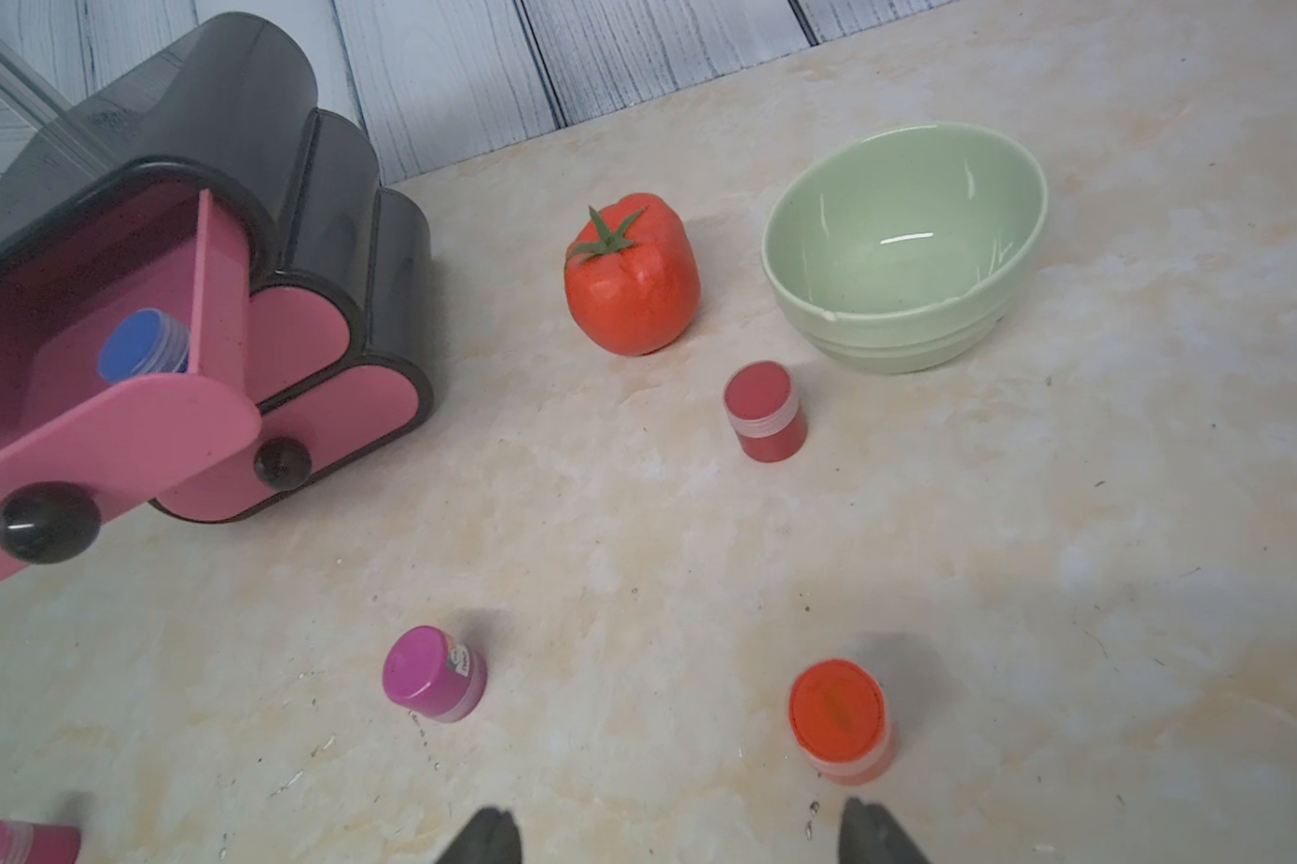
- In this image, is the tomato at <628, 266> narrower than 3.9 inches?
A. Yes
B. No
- A.
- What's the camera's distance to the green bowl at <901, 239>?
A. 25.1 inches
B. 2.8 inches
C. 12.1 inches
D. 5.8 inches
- C.
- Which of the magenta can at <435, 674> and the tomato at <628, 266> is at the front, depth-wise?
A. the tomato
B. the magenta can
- B.
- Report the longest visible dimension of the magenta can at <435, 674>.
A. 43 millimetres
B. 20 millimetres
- A.
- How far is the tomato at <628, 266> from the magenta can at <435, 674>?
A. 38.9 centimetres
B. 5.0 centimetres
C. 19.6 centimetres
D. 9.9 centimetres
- C.
